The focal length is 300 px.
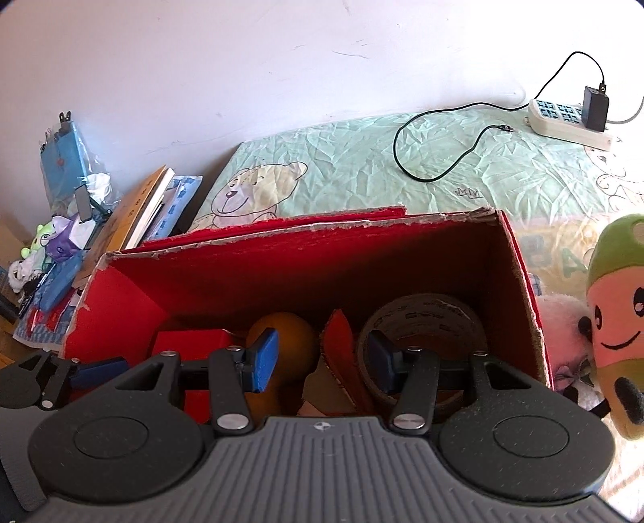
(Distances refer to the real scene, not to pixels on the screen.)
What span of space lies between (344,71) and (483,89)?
25.6cm

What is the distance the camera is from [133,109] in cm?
51.5

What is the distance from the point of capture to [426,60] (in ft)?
1.345

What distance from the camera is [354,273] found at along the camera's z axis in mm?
187

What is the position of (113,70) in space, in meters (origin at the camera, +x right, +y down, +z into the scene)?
(-0.458, -0.416, 0.433)

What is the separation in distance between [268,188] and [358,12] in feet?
1.091

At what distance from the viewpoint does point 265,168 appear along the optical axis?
47.5cm

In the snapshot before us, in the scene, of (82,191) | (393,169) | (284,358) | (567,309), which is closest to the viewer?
(567,309)

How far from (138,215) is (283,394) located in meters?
0.409

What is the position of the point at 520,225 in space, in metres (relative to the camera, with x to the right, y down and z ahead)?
(0.215, -0.038, 0.275)

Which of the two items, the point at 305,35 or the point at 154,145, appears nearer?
the point at 305,35

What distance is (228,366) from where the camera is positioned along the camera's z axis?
0.082 metres

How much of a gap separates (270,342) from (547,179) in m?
0.394

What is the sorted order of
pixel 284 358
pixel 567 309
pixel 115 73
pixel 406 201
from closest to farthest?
pixel 567 309 < pixel 284 358 < pixel 406 201 < pixel 115 73

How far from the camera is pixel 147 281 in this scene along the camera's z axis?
229mm

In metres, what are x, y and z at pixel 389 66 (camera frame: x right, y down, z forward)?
(0.113, -0.334, 0.431)

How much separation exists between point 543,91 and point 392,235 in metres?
0.541

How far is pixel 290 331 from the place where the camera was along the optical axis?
211mm

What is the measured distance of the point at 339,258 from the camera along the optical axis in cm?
17.7

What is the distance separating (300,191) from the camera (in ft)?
1.335

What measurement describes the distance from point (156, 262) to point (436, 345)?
0.228m

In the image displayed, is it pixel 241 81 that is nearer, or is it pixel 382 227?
pixel 382 227

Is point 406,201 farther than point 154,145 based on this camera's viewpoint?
No
